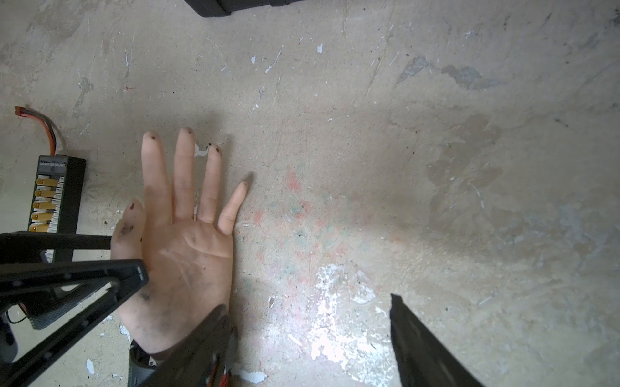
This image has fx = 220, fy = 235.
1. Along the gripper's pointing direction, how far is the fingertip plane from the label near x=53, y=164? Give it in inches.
8.1 inches.
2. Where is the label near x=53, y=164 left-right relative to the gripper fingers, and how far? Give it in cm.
Left by 33.8 centimetres.
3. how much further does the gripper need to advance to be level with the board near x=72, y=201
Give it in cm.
18.4 centimetres.
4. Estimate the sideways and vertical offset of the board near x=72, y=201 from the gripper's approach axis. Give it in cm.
Left by 31.0 centimetres, down by 4.8 centimetres.
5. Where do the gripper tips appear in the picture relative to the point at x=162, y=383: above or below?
Above.
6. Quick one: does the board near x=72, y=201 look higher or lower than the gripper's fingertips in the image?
Higher.
